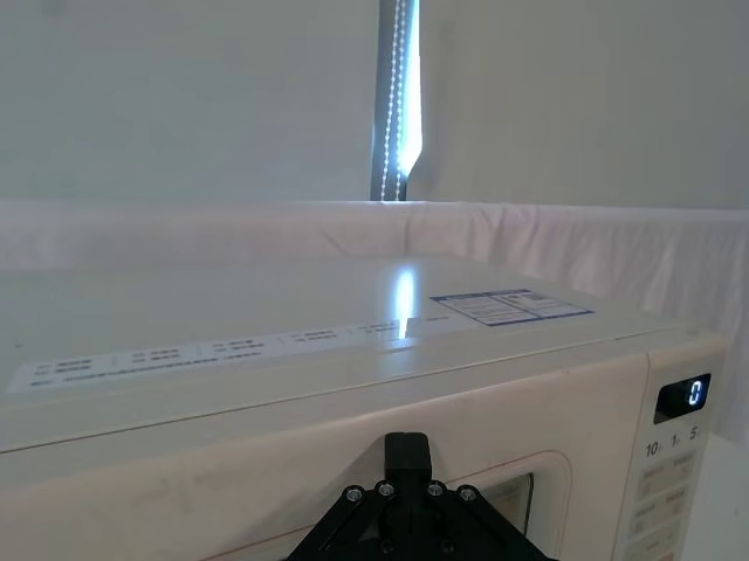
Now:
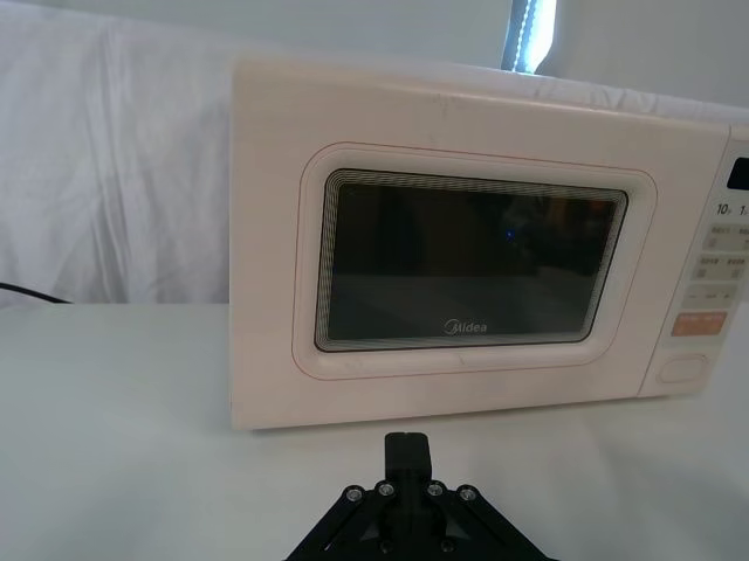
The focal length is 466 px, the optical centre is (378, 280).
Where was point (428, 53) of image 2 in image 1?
[285, 169]
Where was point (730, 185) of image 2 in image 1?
[657, 420]
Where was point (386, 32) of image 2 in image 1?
[230, 151]
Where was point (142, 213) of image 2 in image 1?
out of view
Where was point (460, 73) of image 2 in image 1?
[311, 214]
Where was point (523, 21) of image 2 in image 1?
[387, 126]
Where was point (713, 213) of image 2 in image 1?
[642, 458]
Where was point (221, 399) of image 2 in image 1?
out of view
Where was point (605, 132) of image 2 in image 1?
[486, 426]
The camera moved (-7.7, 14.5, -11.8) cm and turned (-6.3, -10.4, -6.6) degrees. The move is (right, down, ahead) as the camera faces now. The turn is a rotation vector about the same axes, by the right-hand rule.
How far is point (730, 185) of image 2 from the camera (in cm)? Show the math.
In image 1: (657, 420)
Lens distortion: small
Without the rotation = (657, 420) rotated by (6.3, 10.4, 6.6) degrees = (757, 420)
Shift in y = 420 - 185 = 235 px
Pixels from centre = 420 - 280 = 140 px
Depth = (focal length * move down - pixels from centre * move ahead) / shift = (466 * 14.5 - 140 * (-11.8)) / 235 = (6757 - (-1652)) / 235 = 8409 / 235 = 35.8 cm
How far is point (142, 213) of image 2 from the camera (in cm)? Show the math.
In image 1: out of view, so can't triangulate
Depth ~ 55.7 cm
